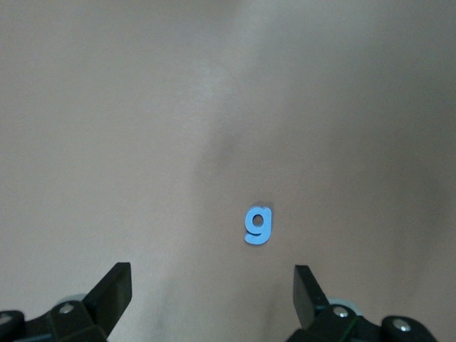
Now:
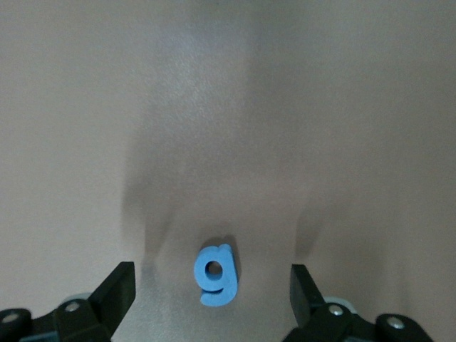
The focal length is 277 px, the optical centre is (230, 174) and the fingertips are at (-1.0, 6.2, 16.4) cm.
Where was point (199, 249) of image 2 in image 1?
[250, 206]
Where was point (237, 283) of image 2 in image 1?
[270, 232]
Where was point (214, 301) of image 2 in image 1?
[253, 240]
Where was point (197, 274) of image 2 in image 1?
[246, 220]
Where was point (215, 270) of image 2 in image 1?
[259, 220]
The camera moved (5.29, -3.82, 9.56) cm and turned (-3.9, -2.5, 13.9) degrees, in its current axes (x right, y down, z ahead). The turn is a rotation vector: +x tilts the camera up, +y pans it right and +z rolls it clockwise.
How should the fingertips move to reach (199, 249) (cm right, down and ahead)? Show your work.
In image 1: (250, 206)
Lens distortion: small
Corrected for the turn = (250, 206) rotated by (3.9, 2.5, -13.9) degrees = (267, 180)
Shift in y = 180 - 249 = -69 px
Pixels from centre = 180 - 174 = 6 px
Depth = (focal length * move down - pixels from centre * move ahead) / shift = (277 * (-3.82) - 6 * 9.56) / (-69) = (-1058.14 - 57.36) / (-69) = -1115.5 / (-69) = 16.2 cm
Right of the camera = (x - centre x) * depth / focal length = (199 - 230) * 16.2 / 277 = -1.8 cm
Down from the camera = (y - centre y) * depth / focal length = (249 - 174) * 16.2 / 277 = 4.4 cm
Offset = (right, down, depth) - fingertips = (-1.8, 4.4, 16.2) - (-1.0, 6.2, 16.4) = (-0.8, -1.8, -0.2) cm
If I closed now, would that point be between the fingertips? no
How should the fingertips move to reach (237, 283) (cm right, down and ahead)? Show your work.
In image 1: (270, 232)
Lens distortion: small
Corrected for the turn = (270, 232) rotated by (3.9, 2.5, -13.9) degrees = (292, 200)
Shift in y = 200 - 283 = -83 px
Pixels from centre = 200 - 174 = 26 px
Depth = (focal length * move down - pixels from centre * move ahead) / shift = (277 * (-3.82) - 26 * 9.56) / (-83) = (-1058.14 - 248.56) / (-83) = -1306.7 / (-83) = 15.7 cm
Right of the camera = (x - centre x) * depth / focal length = (237 - 230) * 15.7 / 277 = 0.4 cm
Down from the camera = (y - centre y) * depth / focal length = (283 - 174) * 15.7 / 277 = 6.2 cm
Offset = (right, down, depth) - fingertips = (0.4, 6.2, 15.7) - (-1.0, 6.2, 16.4) = (1.4, 0.0, -0.7) cm
If I closed now, would that point be between the fingertips? yes
